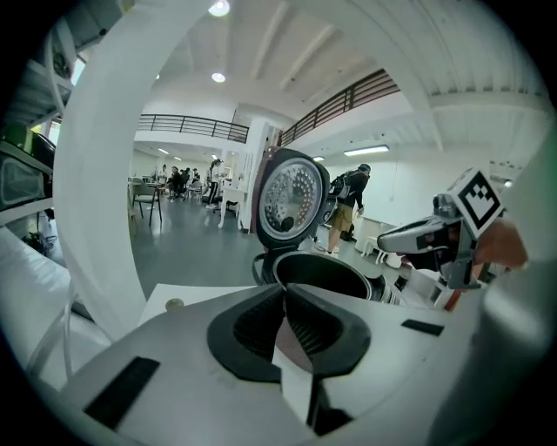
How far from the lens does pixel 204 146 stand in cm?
440.6

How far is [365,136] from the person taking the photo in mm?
2260

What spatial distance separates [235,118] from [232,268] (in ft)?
19.84

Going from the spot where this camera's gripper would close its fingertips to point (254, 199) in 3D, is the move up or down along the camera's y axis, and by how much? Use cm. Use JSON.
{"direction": "up", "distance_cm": 10.4}

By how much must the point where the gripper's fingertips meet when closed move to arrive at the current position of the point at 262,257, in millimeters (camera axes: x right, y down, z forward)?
(-62, 46, 246)

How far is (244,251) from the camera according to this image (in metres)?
1.87

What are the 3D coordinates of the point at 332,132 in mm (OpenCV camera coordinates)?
(1163, -2028, 2532)

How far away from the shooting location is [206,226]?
2364mm

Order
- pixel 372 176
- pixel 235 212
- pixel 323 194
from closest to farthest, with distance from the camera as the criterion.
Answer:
1. pixel 323 194
2. pixel 372 176
3. pixel 235 212

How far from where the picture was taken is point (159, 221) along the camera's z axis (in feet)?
6.47

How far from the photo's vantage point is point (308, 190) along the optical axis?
37.9 centimetres

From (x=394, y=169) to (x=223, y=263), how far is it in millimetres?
3758

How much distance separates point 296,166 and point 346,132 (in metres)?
3.00

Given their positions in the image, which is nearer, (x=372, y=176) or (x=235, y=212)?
(x=372, y=176)

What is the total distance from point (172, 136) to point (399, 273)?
26.004 ft

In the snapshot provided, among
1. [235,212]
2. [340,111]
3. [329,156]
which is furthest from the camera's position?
[329,156]

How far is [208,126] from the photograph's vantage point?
4.24 m

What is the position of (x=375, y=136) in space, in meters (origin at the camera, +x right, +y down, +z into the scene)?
(2.031, -1.857, 2.175)

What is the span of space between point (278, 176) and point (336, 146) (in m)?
3.89

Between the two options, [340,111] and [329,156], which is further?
[329,156]

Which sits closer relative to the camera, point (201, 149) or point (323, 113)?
point (323, 113)

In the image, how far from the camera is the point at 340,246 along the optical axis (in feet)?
8.60

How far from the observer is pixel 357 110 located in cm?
183.1

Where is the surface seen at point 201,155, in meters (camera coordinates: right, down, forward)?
(-3.253, -2.701, 4.499)

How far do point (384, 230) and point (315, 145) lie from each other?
286.4 cm

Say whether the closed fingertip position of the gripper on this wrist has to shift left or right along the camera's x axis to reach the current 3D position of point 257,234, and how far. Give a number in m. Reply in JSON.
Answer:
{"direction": "left", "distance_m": 0.066}

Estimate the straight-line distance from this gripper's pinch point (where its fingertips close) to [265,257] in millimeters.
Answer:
246
